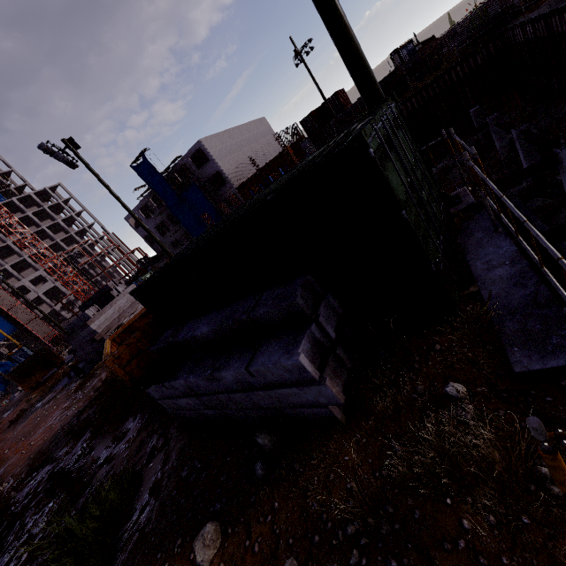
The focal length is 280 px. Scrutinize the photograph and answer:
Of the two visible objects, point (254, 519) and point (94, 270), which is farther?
point (94, 270)

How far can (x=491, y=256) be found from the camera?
4.13 m

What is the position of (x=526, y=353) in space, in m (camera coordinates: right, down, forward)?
(2.42, 0.70, 2.81)

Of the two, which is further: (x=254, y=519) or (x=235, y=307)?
(x=235, y=307)

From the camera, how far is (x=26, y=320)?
56438 mm

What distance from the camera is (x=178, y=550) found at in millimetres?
3391

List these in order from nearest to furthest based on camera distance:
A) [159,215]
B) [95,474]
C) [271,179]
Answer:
[95,474]
[271,179]
[159,215]

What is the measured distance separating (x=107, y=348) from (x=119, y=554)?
581 centimetres

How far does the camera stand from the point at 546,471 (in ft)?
6.82

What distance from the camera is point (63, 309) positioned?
67.8 meters

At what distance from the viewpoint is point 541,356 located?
271 cm

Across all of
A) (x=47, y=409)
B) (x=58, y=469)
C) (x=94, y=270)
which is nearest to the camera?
(x=58, y=469)

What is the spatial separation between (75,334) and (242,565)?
19225 mm

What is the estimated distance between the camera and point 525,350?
9.31 feet

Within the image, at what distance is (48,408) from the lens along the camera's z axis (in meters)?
16.0

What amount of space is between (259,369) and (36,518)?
7.95 metres

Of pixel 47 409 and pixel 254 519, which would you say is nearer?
pixel 254 519

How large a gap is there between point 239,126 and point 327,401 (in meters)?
57.6

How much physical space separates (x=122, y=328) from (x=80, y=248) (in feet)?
238

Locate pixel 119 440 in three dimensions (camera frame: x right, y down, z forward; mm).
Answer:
(-4245, 4107, 7363)

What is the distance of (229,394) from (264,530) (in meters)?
1.63

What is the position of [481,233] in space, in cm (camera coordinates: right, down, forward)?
(328, -81, 467)

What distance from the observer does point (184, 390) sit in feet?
15.9
